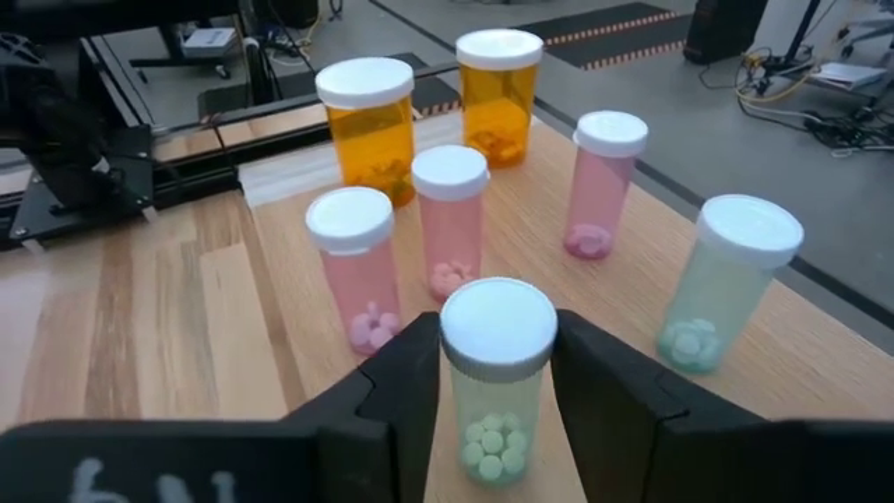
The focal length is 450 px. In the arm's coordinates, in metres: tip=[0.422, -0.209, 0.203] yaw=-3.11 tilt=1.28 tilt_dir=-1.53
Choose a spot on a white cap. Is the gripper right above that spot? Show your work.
White cap: at (497, 313)
Going straight down, the gripper lands at: (497, 330)
Error right in the image ~ 0.000 m
Error up in the image ~ -0.003 m
Image right, in the arm's axes = (cos(yaw), sin(yaw)) = (cos(-3.11), sin(-3.11)) = (-1.000, -0.032)
Image up, in the arm's axes = (-sin(yaw), cos(yaw)) = (0.032, -1.000)
Move = error right * image right + error up * image up = 0.000 * (-1.000, -0.032) + (-0.003) * (0.032, -1.000) = (0.000, 0.003) m
New position = tip + move = (0.422, -0.209) + (0.000, 0.003) = (0.422, -0.206) m
Distance to move = sqrt(0.000**2 + 0.003**2) = 0.003 m
Lined up (within 0.02 m)? 0.003 < 0.02, so yes
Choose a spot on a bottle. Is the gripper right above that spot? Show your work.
Bottle: at (451, 175)
Going straight down, the gripper lands at: (497, 330)
Error right in the image ~ -0.011 m
Error up in the image ~ 0.062 m
Image right, in the arm's axes = (cos(yaw), sin(yaw)) = (cos(-3.11), sin(-3.11)) = (-1.000, -0.032)
Image up, in the arm's axes = (-sin(yaw), cos(yaw)) = (0.032, -1.000)
Move = error right * image right + error up * image up = -0.011 * (-1.000, -0.032) + 0.062 * (0.032, -1.000) = (0.013, -0.062) m
New position = tip + move = (0.422, -0.209) + (0.013, -0.062) = (0.435, -0.271) m
Distance to move = sqrt(0.013**2 + (-0.062)**2) = 0.063 m
Lined up (within 0.02 m)? 0.063 >= 0.02, so no
